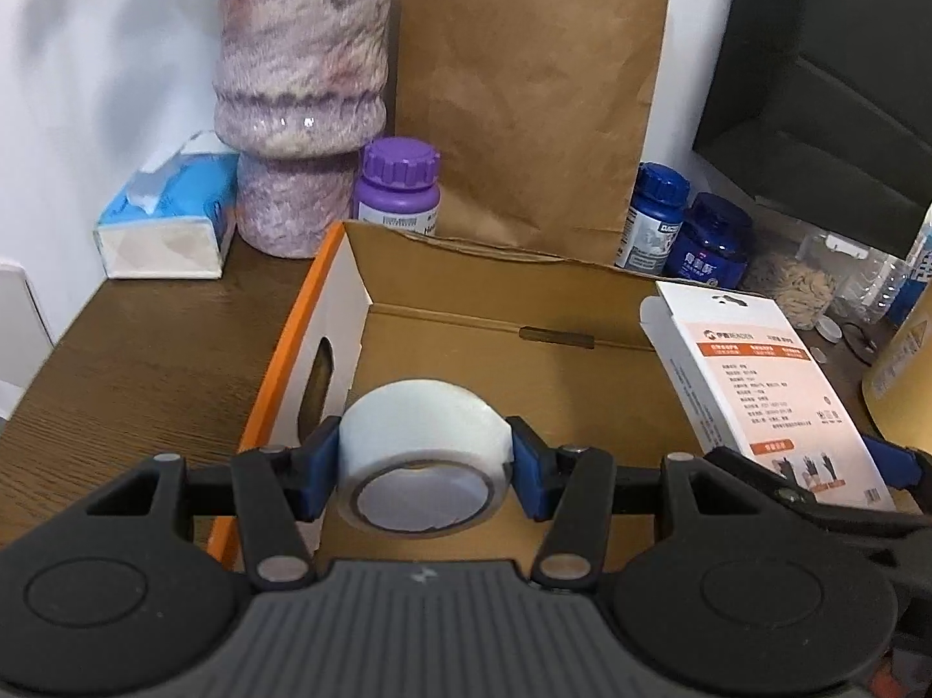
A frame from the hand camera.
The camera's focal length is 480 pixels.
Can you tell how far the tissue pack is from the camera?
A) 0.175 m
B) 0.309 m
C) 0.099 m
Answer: B
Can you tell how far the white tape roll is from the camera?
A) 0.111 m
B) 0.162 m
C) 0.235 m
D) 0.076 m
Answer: A
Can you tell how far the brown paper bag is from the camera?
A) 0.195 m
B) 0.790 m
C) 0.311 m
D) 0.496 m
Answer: C
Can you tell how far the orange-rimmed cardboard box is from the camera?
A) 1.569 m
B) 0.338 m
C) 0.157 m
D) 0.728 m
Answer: B
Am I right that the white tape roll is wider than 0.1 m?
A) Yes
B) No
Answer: B
